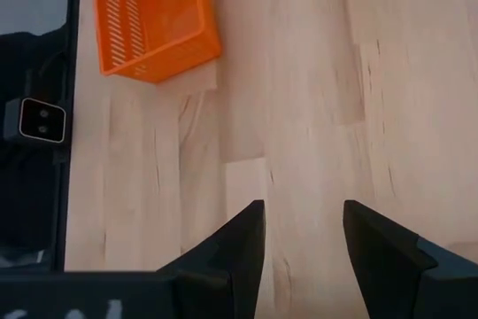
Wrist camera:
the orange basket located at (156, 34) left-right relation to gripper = Left.
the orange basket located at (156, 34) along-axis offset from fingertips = 261 millimeters.
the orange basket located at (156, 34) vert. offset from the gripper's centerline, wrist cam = Up 77 millimeters.
